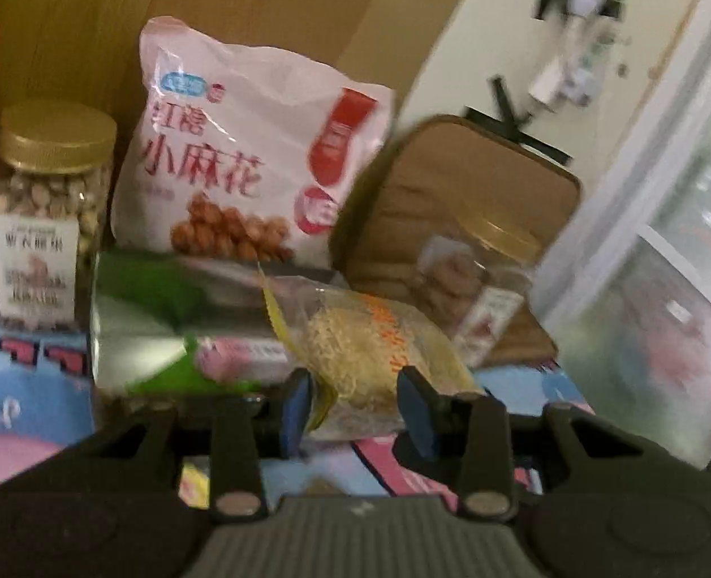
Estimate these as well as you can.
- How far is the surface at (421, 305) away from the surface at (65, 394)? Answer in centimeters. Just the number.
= 33.2
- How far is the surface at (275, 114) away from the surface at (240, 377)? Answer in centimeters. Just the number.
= 20.9
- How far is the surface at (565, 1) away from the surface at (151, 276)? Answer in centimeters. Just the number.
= 50.7
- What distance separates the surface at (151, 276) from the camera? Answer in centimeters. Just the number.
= 25.3
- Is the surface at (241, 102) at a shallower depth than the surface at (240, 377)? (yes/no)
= no
